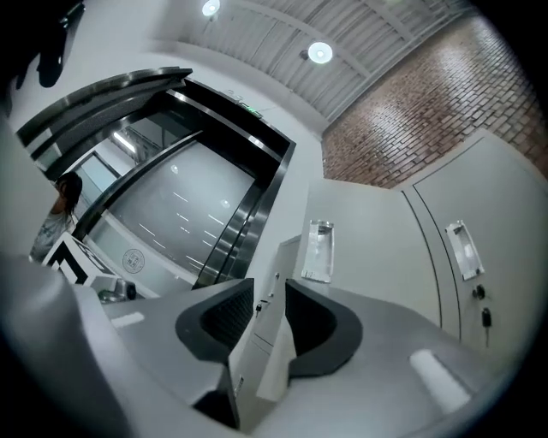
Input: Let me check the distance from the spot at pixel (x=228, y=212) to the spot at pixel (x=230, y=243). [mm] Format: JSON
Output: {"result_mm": 227}
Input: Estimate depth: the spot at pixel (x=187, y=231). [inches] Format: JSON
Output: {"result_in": 26.7}
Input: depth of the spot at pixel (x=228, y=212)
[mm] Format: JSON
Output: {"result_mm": 878}
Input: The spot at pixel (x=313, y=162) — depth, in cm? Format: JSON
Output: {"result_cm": 167.0}
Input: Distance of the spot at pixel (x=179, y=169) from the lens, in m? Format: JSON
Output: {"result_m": 0.800}
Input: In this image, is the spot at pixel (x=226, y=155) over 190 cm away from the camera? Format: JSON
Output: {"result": false}
